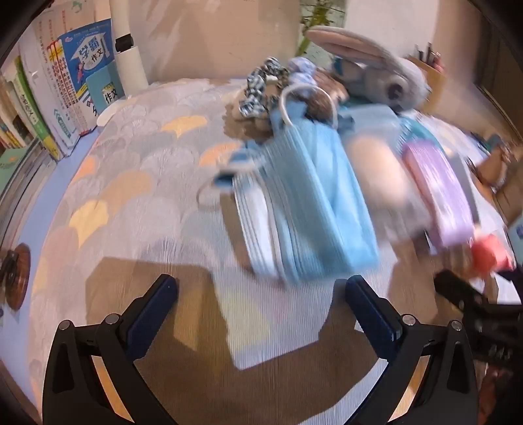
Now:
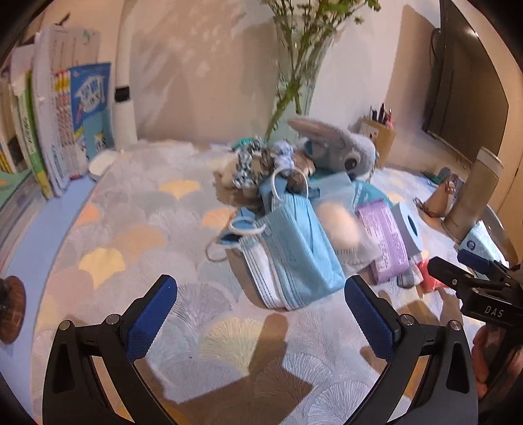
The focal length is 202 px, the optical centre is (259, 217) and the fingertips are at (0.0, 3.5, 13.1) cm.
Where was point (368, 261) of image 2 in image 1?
[416, 225]
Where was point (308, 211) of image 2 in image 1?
[334, 147]
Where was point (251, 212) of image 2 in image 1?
[257, 144]
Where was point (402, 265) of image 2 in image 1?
[460, 234]
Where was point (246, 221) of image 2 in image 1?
[245, 155]
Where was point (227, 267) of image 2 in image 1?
[219, 218]
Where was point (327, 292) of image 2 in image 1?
[346, 268]
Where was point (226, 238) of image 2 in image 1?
[219, 177]
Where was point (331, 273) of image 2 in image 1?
[358, 241]
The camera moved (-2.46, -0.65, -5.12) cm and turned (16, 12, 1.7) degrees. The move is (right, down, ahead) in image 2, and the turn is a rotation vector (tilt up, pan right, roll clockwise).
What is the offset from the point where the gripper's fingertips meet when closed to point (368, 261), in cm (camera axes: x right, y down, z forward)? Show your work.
In image 1: (416, 225)
Lens distortion: too large to triangulate
Depth by eye: about 15.8 cm
Right of the camera: about 9.8 cm
Down from the camera: about 3.9 cm
Offset = (right, down, depth) - fingertips = (9.8, 3.9, 15.8) - (0.0, 3.5, 13.1) = (9.8, 0.4, 2.7) cm
Would the fingertips close on that exact spot? no
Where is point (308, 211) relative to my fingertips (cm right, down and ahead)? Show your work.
In image 1: (334, 147)
Lens distortion: too large to triangulate
Depth by eye: about 16.8 cm
Right of the camera = (x - centre x) * depth / focal length = (308 - 259) * 16.8 / 202 = 4.1 cm
Down from the camera = (y - centre y) * depth / focal length = (211 - 217) * 16.8 / 202 = -0.5 cm
Offset = (right, down, depth) - fingertips = (4.1, -0.5, 16.8) - (0.0, 3.5, 13.1) = (4.1, -4.0, 3.7) cm
Would the fingertips close on that exact spot? no
